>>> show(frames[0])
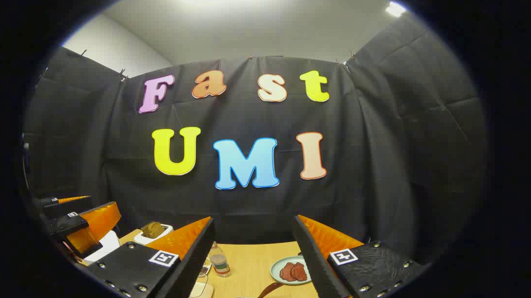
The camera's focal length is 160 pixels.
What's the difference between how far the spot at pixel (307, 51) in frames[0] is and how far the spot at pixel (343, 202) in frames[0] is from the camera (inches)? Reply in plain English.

Around 49.8 inches, I think.

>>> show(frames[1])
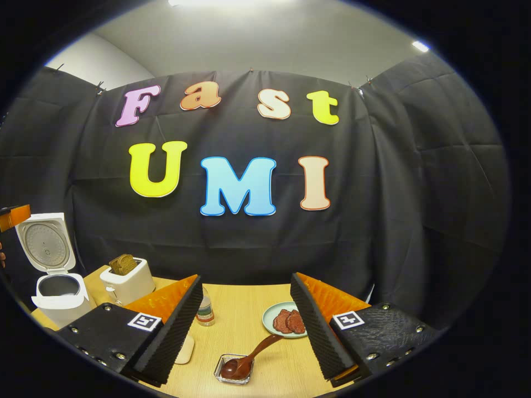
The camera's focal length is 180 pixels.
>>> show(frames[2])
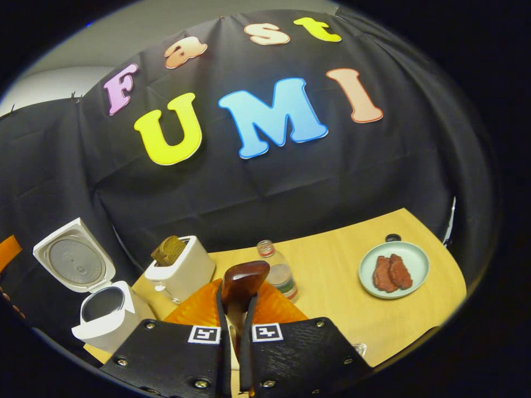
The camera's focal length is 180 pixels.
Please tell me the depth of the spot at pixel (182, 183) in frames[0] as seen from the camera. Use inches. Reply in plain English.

I'd estimate 32.5 inches.

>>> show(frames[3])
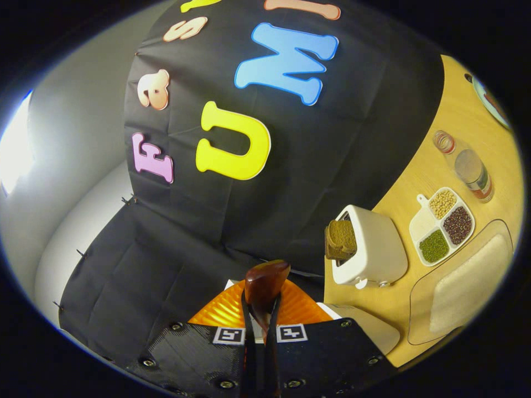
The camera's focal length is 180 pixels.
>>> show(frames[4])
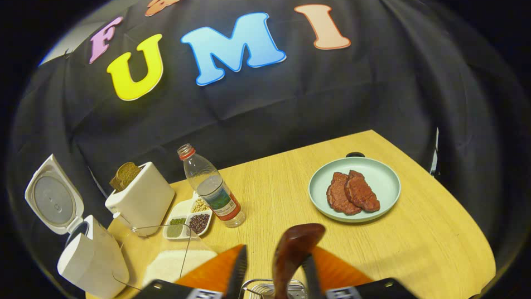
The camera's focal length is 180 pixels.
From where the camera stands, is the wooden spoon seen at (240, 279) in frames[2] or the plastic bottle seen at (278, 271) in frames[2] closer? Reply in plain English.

Looks like the wooden spoon.

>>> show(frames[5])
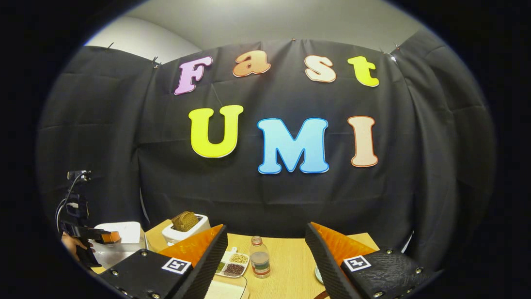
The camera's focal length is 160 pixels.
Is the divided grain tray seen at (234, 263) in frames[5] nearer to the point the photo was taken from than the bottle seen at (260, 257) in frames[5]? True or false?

false

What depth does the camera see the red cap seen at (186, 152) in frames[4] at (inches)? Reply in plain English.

Approximately 11.9 inches.

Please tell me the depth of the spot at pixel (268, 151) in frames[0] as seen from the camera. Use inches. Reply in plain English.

Maybe 36.0 inches.

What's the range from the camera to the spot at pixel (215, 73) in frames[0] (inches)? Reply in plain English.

It's 38.9 inches away.

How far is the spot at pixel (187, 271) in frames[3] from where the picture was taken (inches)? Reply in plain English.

Roughly 39.0 inches from the viewpoint.

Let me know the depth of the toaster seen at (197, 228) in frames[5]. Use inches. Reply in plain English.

Approximately 19.4 inches.

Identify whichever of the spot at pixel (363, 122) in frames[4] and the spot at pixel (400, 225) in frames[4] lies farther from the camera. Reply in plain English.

The spot at pixel (363, 122) in frames[4], I'd say.

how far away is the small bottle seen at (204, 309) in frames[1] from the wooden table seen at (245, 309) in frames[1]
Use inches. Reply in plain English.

approx 7.6 inches

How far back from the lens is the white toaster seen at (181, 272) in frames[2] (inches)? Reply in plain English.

I'd say 16.6 inches.

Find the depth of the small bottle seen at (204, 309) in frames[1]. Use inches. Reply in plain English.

I'd estimate 16.2 inches.

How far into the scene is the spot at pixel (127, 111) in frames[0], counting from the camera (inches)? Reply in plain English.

30.0 inches or so.

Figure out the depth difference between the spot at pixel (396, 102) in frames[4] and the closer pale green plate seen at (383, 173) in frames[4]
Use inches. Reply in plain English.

Depth difference is 9.7 inches.

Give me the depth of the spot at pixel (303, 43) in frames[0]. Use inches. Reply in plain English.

Approximately 75.6 inches.

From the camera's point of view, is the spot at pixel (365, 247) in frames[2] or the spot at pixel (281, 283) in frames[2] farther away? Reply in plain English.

The spot at pixel (365, 247) in frames[2] is the farther one.

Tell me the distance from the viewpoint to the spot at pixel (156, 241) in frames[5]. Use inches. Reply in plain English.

I'd say 20.6 inches.

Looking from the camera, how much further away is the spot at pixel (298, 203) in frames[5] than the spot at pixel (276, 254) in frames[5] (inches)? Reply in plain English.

About 9.1 inches further away.

